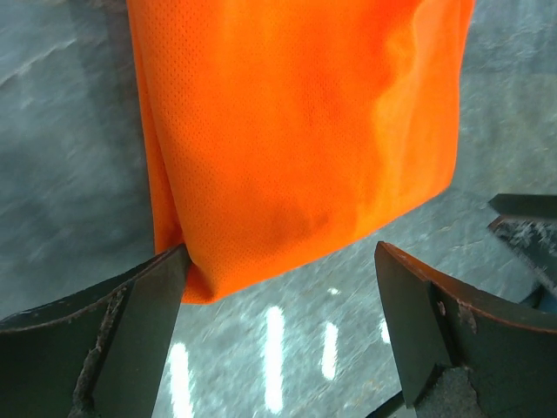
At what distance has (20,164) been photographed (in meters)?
0.112

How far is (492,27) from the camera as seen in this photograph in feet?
0.849

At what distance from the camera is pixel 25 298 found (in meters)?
0.123

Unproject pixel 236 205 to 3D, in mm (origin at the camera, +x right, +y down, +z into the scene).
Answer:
(-20, -2, 145)

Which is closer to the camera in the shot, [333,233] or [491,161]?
[333,233]

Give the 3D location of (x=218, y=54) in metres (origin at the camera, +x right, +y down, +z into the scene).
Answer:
(-0.024, -0.058, 0.126)

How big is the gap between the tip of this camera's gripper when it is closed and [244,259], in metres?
0.016

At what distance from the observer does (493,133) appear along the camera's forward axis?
307mm

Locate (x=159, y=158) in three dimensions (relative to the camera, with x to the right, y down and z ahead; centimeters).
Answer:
(-4.8, -2.0, 13.1)

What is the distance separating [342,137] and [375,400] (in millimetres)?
255

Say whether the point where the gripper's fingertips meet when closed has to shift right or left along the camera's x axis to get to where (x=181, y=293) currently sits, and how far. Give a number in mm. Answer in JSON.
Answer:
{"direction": "left", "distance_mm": 41}

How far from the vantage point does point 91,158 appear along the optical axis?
0.124 m

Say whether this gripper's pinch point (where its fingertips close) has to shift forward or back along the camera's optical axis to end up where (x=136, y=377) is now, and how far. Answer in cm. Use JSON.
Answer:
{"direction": "back", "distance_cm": 5.1}

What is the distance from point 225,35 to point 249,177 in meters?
0.055

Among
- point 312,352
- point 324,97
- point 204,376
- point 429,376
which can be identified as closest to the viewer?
point 429,376

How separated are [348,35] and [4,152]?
0.480 feet

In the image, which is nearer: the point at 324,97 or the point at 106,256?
the point at 106,256

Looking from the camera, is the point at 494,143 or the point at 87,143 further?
the point at 494,143

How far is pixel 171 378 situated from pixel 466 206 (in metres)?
0.281

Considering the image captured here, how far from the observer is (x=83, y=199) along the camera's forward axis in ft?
0.413

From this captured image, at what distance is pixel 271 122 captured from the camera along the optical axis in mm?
149

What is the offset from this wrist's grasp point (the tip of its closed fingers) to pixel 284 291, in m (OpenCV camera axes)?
(0.002, 0.029, 0.051)

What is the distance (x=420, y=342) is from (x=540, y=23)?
1.137 ft

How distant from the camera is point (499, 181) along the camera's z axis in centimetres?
34.2

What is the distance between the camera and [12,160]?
110 millimetres

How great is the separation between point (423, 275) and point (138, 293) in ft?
0.279

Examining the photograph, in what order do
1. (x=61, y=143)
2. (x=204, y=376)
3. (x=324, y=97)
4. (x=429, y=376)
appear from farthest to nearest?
1. (x=204, y=376)
2. (x=324, y=97)
3. (x=61, y=143)
4. (x=429, y=376)
